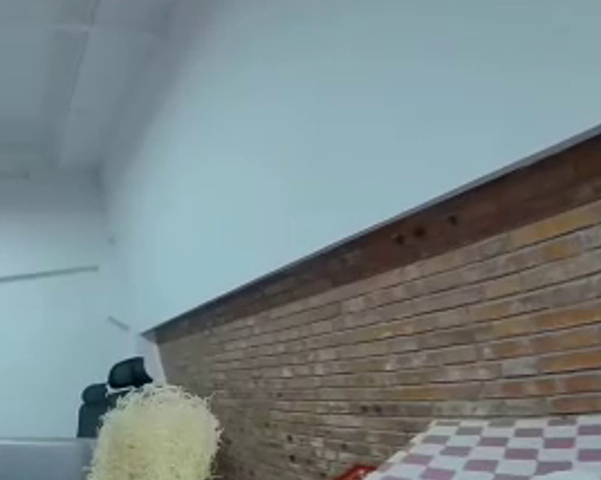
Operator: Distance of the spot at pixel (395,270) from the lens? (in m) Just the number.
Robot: 1.3
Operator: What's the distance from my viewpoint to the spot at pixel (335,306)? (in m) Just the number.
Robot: 1.5
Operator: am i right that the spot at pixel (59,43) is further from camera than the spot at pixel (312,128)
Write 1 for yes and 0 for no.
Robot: 1
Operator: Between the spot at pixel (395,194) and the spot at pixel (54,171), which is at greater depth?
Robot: spot at pixel (54,171)
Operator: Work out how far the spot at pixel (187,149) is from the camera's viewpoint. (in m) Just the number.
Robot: 1.9
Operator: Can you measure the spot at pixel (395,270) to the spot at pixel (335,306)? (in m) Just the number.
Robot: 0.3
